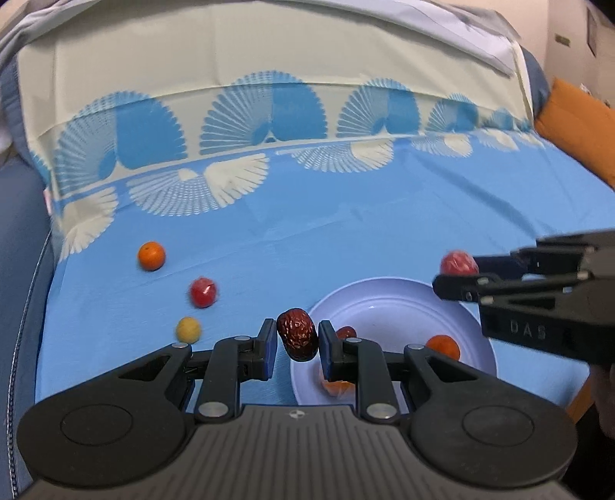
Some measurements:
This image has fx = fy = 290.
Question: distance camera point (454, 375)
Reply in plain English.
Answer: Around 7.4 cm.

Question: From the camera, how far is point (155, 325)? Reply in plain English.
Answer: Depth: 28.6 cm.

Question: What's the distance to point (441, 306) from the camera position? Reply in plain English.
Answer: The depth is 28.5 cm.

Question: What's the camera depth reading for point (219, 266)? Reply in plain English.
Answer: Point (219, 266) sits about 35.3 cm away.

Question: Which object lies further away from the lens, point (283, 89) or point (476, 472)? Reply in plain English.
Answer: Farther: point (283, 89)

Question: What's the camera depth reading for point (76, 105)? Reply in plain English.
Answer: It's 33.7 cm away.

